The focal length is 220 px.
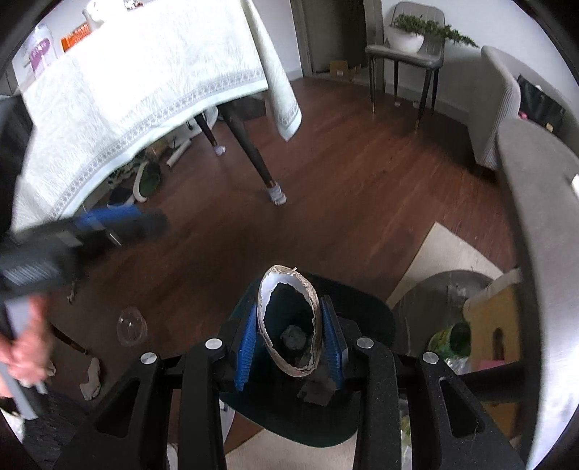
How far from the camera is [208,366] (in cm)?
6.3

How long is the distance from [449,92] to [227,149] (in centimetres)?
149.8

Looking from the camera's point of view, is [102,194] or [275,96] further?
[102,194]

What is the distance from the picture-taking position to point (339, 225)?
0.706 metres

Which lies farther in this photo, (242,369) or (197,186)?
(197,186)

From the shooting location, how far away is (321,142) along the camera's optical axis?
0.984m

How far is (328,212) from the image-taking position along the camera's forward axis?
2.429 feet

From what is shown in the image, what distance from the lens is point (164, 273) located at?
71.3 centimetres

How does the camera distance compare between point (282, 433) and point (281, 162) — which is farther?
point (281, 162)

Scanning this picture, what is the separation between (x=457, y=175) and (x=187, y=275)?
1.174 meters

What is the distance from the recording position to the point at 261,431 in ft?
1.326

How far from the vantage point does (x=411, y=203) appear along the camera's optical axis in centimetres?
70.8

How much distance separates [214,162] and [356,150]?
0.695m

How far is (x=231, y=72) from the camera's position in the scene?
0.334m

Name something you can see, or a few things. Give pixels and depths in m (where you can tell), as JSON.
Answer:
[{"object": "cardboard tube", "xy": [289, 321]}, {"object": "white cloth", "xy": [144, 72]}, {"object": "bin", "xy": [366, 310], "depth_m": 0.308}, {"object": "clear plastic lid", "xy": [130, 327]}]

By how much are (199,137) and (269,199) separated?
860 mm

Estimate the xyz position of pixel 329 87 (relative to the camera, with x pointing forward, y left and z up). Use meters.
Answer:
(1.470, -0.331, 1.278)

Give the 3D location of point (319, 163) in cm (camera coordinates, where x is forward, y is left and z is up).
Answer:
(89.5, -13.2, 34.0)
